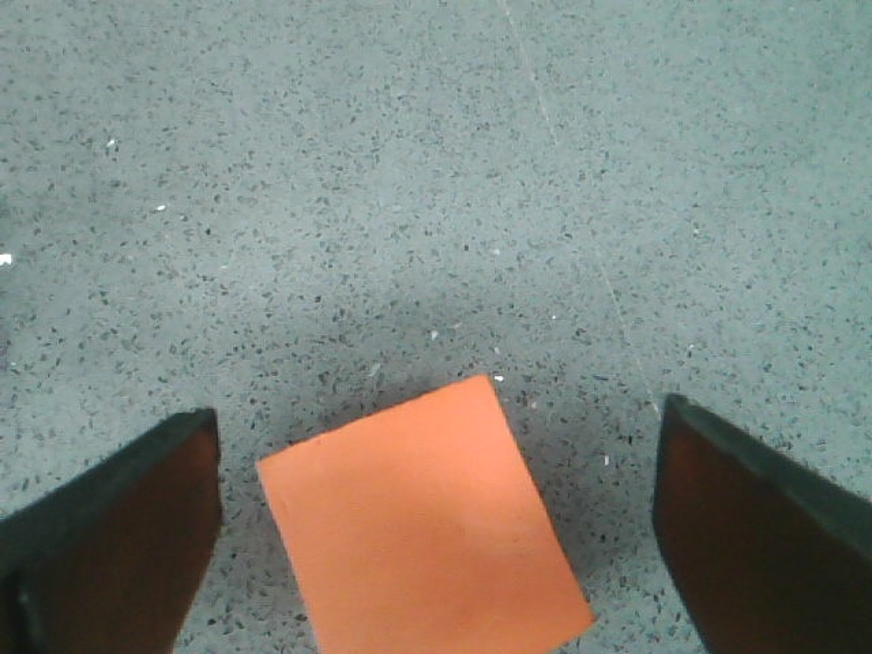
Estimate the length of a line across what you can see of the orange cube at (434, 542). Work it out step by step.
Physical size ≈ 5.8 cm
Opposite edges: (302, 594), (542, 501)
Apparent size = √((542 - 302)² + (594 - 501)²) = 257 px
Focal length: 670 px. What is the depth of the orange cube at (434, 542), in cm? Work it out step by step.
Distance from the camera = focal length · physical size / apparent size = 670 · 5.8 / 257 = 15.1 cm
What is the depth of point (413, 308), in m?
0.239
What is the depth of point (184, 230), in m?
0.238
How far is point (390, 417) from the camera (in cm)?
16.1
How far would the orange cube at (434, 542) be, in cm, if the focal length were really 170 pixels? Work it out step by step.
Distance from the camera = focal length · physical size / apparent size = 170 · 5.8 / 257 = 3.8 cm
